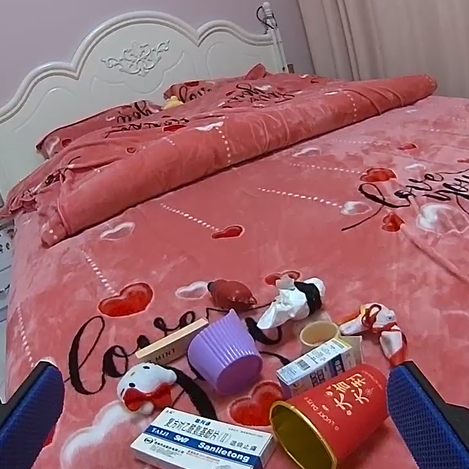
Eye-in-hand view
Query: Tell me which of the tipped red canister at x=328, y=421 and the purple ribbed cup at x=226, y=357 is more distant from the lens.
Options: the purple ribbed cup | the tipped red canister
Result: the purple ribbed cup
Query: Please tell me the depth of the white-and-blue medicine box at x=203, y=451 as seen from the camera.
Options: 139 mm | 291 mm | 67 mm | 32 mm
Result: 291 mm
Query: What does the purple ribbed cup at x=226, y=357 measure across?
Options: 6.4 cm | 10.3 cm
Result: 6.4 cm
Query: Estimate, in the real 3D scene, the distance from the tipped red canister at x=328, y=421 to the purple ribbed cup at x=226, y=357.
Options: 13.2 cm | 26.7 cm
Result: 13.2 cm
